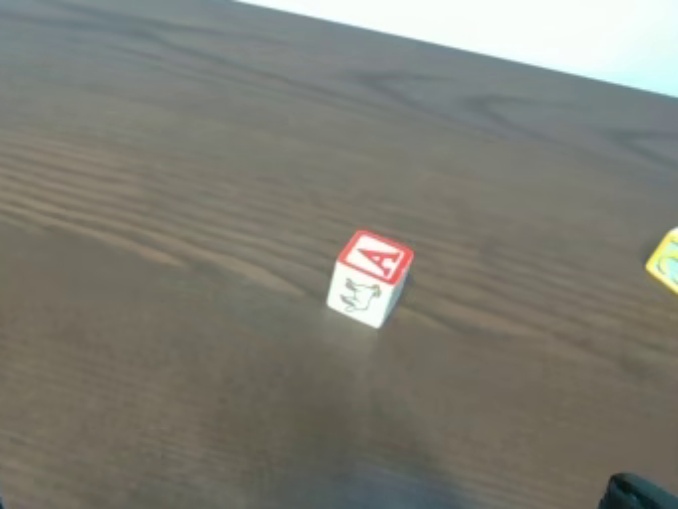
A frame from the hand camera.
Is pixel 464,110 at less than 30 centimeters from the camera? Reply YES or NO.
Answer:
NO.
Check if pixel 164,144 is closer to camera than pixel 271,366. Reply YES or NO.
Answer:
NO.
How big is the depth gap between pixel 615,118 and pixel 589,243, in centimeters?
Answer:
13.6 centimeters.
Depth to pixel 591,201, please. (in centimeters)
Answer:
44.7 centimeters.
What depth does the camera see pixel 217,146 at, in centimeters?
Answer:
41.5 centimeters.
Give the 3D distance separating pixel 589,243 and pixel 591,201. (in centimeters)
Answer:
4.8 centimeters.
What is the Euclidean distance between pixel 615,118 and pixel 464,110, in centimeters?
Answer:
13.4 centimeters.
